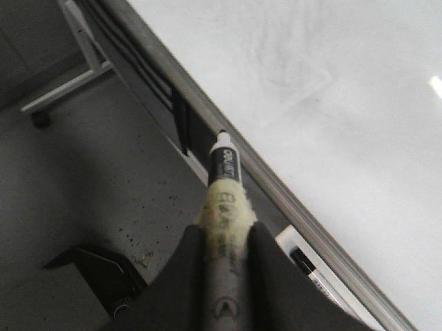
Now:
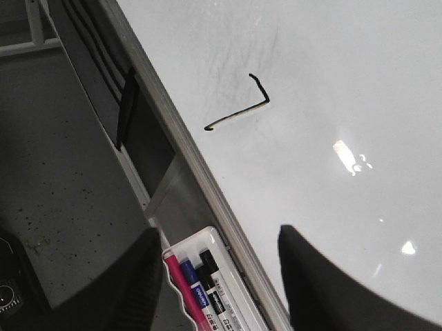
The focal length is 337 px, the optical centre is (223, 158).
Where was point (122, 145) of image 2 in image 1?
[188, 150]
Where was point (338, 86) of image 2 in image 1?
[422, 27]
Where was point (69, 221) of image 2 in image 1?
[164, 229]
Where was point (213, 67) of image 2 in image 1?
[250, 51]
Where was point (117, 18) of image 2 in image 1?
[138, 27]
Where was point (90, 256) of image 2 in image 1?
hidden
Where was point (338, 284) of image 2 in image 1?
on the gripper
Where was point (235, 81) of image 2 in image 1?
[280, 59]
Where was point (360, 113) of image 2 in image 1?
out of view
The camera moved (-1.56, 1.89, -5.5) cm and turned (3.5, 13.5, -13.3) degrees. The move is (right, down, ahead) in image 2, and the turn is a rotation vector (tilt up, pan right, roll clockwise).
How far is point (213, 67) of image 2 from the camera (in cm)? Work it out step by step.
In image 1: (250, 51)
Lens distortion: small
Corrected for the turn = (250, 51) rotated by (-3.5, -13.5, 13.3) degrees = (192, 73)
Disparity in x = 192 - 213 = -21 px
Pixels from centre = 192 - 223 = -31 px
Depth = (focal length * move right - pixels from centre * move ahead) / disparity = (337 * (-1.56) - (-31) * (-5.5)) / (-21) = (-525.72 - 170.5) / (-21) = -696.22 / (-21) = 33.2 cm
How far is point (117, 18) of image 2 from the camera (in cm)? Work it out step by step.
In image 1: (138, 27)
Lens distortion: small
Corrected for the turn = (138, 27) rotated by (-3.5, -13.5, 13.3) degrees = (84, 14)
Disparity in x = 84 - 117 = -33 px
Pixels from centre = 84 - 223 = -139 px
Depth = (focal length * move right - pixels from centre * move ahead) / disparity = (337 * (-1.56) - (-139) * (-5.5)) / (-33) = (-525.72 - 764.5) / (-33) = -1290.22 / (-33) = 39.1 cm
